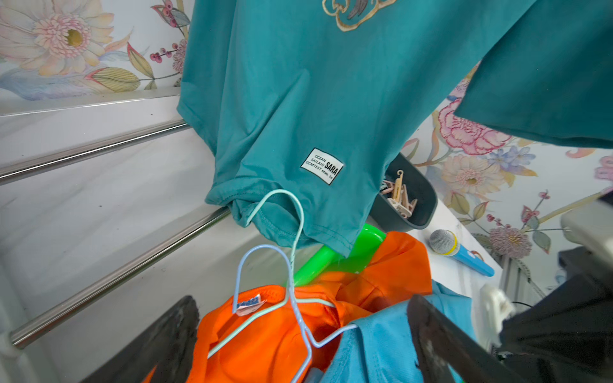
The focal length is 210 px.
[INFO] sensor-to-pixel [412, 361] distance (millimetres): 234
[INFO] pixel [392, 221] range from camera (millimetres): 410
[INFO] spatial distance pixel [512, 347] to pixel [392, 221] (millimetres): 239
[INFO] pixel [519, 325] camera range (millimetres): 181
